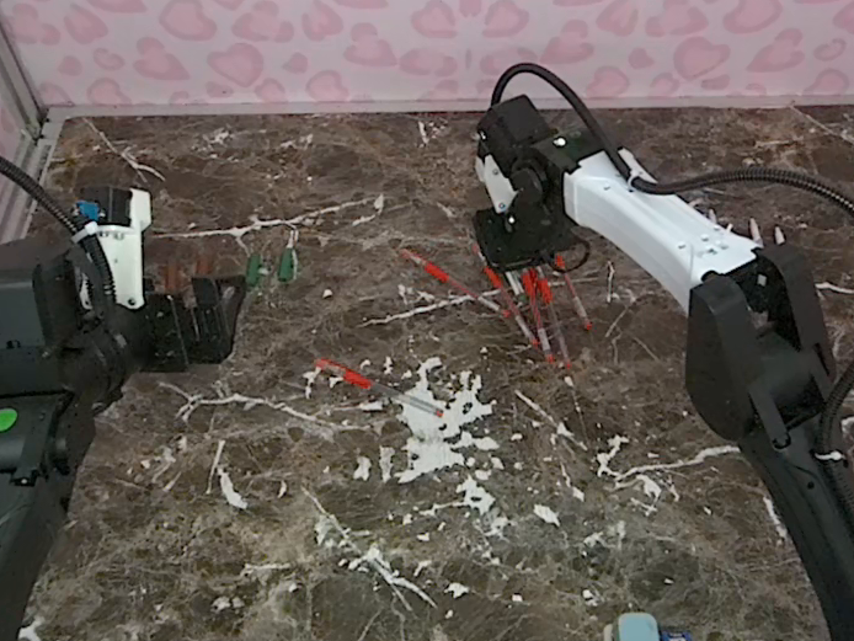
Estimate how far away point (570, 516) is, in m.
0.885
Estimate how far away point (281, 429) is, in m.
0.945
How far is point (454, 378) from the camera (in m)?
0.978
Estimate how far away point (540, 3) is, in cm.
114.6
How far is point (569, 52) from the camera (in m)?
1.210
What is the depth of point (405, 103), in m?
1.223
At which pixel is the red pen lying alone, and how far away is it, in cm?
(325, 363), 99.0 cm
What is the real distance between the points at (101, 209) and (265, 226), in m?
0.440
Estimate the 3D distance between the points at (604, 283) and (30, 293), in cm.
66.3
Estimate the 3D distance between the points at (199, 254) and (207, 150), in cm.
16.5
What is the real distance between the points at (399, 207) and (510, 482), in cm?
36.5
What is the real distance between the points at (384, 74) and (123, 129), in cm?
35.3
